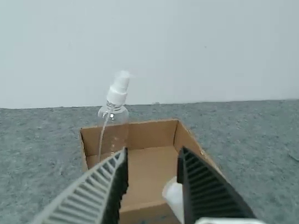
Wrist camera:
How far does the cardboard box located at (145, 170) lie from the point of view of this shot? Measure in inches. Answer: 15.5
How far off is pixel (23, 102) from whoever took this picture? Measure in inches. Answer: 20.5
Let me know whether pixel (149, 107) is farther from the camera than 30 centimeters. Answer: yes
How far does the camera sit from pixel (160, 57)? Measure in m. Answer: 0.533
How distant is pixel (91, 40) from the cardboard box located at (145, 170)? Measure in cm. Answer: 26.3
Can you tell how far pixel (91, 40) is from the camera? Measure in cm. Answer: 47.7
